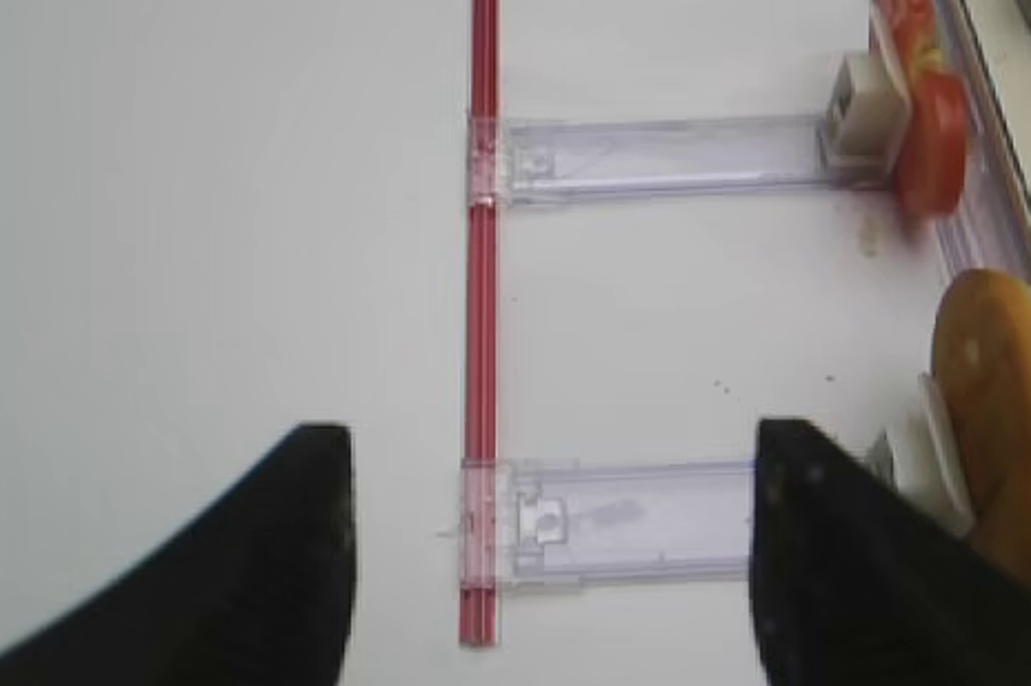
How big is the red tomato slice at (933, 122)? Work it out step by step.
Actual size ≈ 4.6 cm
Endpoints: (926, 215), (937, 71)
Size in the image = √((937 - 926)² + (215 - 71)²) = 144 px
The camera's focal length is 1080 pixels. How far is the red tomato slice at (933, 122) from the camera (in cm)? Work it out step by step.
Distance from the camera = focal length · actual size / size in the image = 1080 · 4.6 / 144 = 34.5 cm
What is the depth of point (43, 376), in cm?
37.0
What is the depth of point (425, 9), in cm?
45.7
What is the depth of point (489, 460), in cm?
34.7
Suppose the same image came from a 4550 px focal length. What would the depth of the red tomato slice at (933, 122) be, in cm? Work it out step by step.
Distance from the camera = focal length · actual size / size in the image = 4550 · 4.6 / 144 = 145.3 cm
